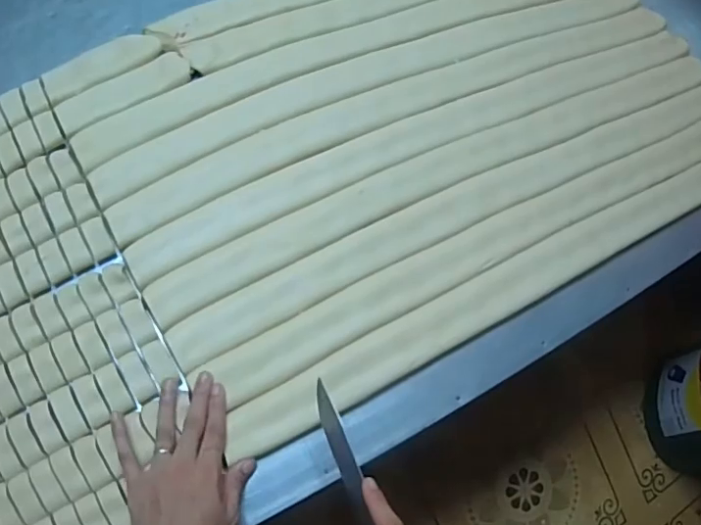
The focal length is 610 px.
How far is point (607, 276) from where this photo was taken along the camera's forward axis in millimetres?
698

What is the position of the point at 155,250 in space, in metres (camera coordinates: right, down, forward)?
(-0.198, -0.017, 0.598)

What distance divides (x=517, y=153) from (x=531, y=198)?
2.53 inches

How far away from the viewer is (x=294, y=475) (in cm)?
56.0

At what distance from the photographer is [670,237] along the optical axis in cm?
73.4

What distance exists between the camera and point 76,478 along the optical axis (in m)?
0.504

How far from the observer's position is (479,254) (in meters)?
0.659

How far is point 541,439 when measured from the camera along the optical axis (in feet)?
4.692

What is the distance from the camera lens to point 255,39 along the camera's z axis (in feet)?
2.309

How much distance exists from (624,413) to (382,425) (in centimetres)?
115.8

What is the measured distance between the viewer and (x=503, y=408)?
1.428 m

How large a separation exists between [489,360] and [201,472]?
0.330m

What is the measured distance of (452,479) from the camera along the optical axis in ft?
4.476

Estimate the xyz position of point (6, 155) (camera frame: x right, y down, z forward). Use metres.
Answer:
(-0.377, -0.136, 0.591)

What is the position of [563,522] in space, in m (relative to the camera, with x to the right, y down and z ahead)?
(0.552, 0.630, 1.352)
